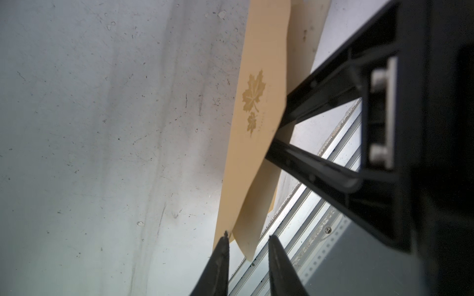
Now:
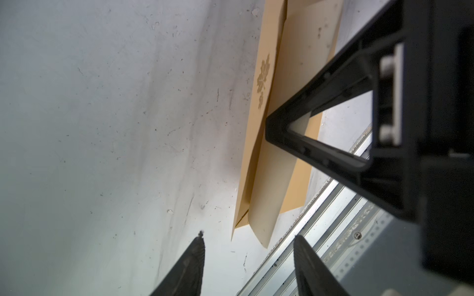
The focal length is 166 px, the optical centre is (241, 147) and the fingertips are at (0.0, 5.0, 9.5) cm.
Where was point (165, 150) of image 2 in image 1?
[131, 160]
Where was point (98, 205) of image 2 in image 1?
[55, 223]
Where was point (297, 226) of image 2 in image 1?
[273, 226]
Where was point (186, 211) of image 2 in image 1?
[158, 221]
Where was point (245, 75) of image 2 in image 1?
[214, 80]
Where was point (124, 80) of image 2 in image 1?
[78, 85]
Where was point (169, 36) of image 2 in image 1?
[128, 38]
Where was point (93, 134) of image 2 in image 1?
[44, 146]
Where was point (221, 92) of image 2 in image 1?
[190, 98]
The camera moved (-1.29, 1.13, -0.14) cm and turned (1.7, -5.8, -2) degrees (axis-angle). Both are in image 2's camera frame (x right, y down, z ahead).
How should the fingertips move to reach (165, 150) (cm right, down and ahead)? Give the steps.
In image 1: (131, 160)
Lens distortion: small
With the camera's turn undone = (131, 160) rotated by (-1.7, 5.8, 2) degrees = (153, 161)
Shift in x = 153 − 165 = -12 px
Pixels from centre = 153 − 241 = -88 px
Depth = (focal length × move right − pixels from centre × move ahead) / shift = (166 × (-1.29) − (-88) × (-0.14)) / (-12) = (-214.14 − 12.32) / (-12) = -226.46 / (-12) = 18.9 cm
Right of the camera = (x − centre x) × depth / focal length = (165 − 241) × 18.9 / 166 = -8.7 cm
Down from the camera = (y − centre y) × depth / focal length = (150 − 147) × 18.9 / 166 = 0.3 cm
Offset = (right, down, depth) − fingertips = (-8.7, 0.3, 18.9) − (0.0, 5.0, 9.5) = (-8.7, -4.7, 9.4) cm
Between the fingers? no
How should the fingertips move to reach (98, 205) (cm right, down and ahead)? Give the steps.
In image 1: (55, 223)
Lens distortion: small
With the camera's turn undone = (55, 223) rotated by (-1.7, 5.8, 2) degrees = (85, 215)
Shift in x = 85 − 98 = -13 px
Pixels from centre = 85 − 241 = -156 px
Depth = (focal length × move right − pixels from centre × move ahead) / shift = (166 × (-1.29) − (-156) × (-0.14)) / (-13) = (-214.14 − 21.84) / (-13) = -235.98 / (-13) = 18.2 cm
Right of the camera ≈ -15.7 cm
Down from the camera ≈ 5.9 cm
Offset = (right, down, depth) − fingertips = (-15.7, 5.9, 18.2) − (0.0, 5.0, 9.5) = (-15.7, 0.9, 8.7) cm
Between the fingers? no
